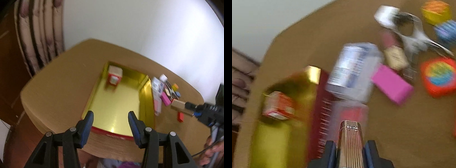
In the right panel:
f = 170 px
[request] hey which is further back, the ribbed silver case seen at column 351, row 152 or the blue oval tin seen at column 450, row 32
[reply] the blue oval tin
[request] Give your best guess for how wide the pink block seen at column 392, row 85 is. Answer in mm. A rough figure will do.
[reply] 32 millimeters
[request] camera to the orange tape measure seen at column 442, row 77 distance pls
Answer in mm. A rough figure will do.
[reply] 177 millimeters
